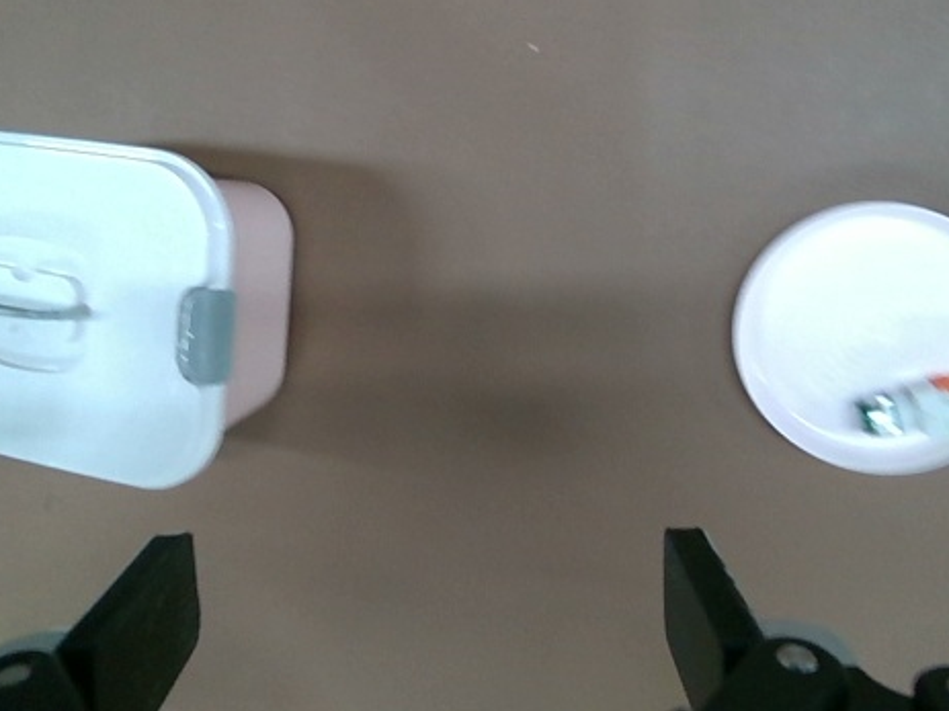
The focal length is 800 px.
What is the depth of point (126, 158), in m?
0.53
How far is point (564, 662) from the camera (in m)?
0.64
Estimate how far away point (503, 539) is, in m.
0.65
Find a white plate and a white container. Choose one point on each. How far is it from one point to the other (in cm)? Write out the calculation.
White plate: at (876, 296), depth ≈ 54.5 cm
White container: at (60, 296), depth ≈ 56.0 cm
Gap in the image plane ≈ 57.1 cm
Depth gap = 56.0 − 54.5 = 1.5 cm
Straight-line distance = √(gap in the image plane² + depth gap²) = √(57.1² + 1.5²) = 57.1 cm
